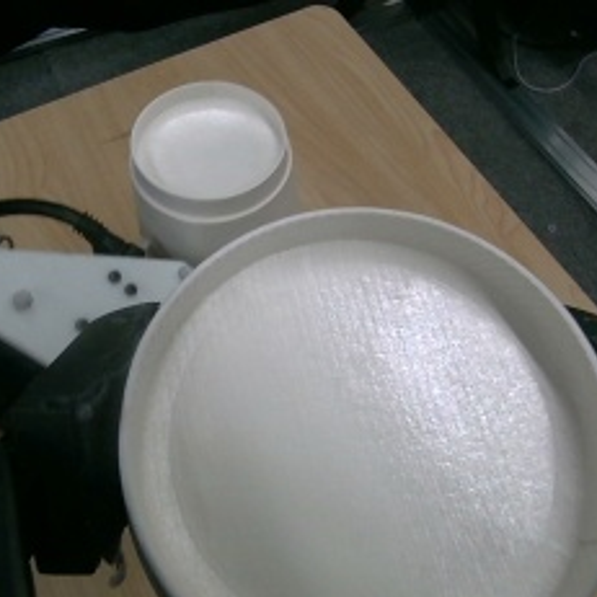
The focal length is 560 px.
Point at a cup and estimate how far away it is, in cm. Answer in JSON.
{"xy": [213, 184], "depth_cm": 21.1}
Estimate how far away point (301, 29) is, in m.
0.593
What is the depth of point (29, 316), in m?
0.172
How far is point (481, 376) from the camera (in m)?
0.079
